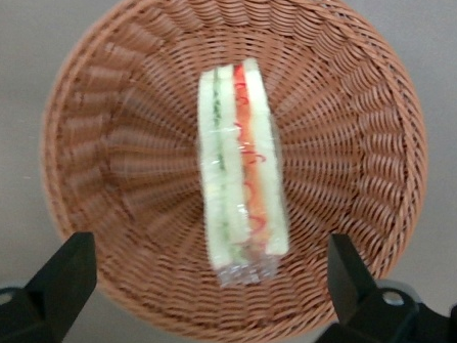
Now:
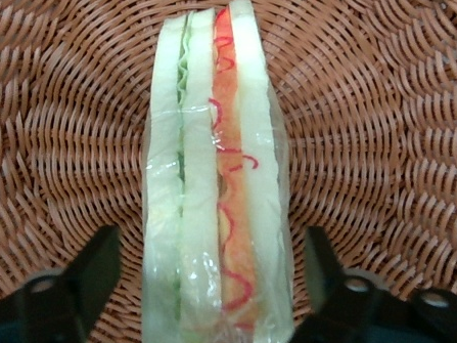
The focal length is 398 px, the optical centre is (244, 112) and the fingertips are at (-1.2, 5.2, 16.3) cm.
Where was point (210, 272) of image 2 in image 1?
[242, 215]
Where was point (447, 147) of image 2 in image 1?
[385, 146]
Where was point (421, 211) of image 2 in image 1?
[373, 189]
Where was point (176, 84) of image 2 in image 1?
[213, 114]
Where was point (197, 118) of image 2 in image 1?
[228, 134]
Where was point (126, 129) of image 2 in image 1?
[176, 143]
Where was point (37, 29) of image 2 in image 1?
[117, 80]
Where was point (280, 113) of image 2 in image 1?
[277, 129]
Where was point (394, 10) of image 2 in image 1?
[346, 61]
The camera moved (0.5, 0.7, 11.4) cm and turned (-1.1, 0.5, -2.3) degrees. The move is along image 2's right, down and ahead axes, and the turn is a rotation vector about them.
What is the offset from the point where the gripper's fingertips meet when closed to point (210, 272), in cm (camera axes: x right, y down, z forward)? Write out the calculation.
In image 1: (242, 215)
Lens distortion: small
Without the rotation = (242, 215) rotated by (1.1, -0.5, 2.3) degrees = (235, 207)
Parallax in y = 207 - 272 = -65 px
Pixels from centre = 207 - 112 = 95 px
Depth = (focal length · move down - pixels from centre · move ahead) / parallax = (398 · 0.7 - 95 · 11.4) / (-65) = (278.6 - 1083) / (-65) = -804.4 / (-65) = 12.4 cm
Right of the camera = (x - centre x) · depth / focal length = (210 - 244) · 12.4 / 398 = -1.1 cm
Down from the camera = (y - centre y) · depth / focal length = (272 - 112) · 12.4 / 398 = 5.0 cm
From the fingertips = (right, down, depth) - fingertips = (-1.1, 5.0, 12.4) - (-1.2, 5.2, 16.3) = (0.1, -0.2, -3.9) cm
Would the fingertips close on that exact spot? maybe
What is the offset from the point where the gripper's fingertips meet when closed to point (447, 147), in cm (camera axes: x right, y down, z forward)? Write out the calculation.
In image 1: (385, 146)
Lens distortion: small
Without the rotation = (385, 146) rotated by (1.1, -0.5, 2.3) degrees = (380, 144)
Parallax in x = 380 - 447 = -67 px
Pixels from centre = 380 - 244 = 136 px
Depth = (focal length · move right - pixels from centre · move ahead) / parallax = (398 · 0.5 - 136 · 11.4) / (-67) = (199 - 1550.4) / (-67) = -1351.4 / (-67) = 20.2 cm
Right of the camera = (x - centre x) · depth / focal length = (447 - 244) · 20.2 / 398 = 10.3 cm
Down from the camera = (y - centre y) · depth / focal length = (147 - 112) · 20.2 / 398 = 1.8 cm
From the fingertips = (right, down, depth) - fingertips = (10.3, 1.8, 20.2) - (-1.2, 5.2, 16.3) = (11.5, -3.4, 3.9) cm
Would the fingertips close on that exact spot? no
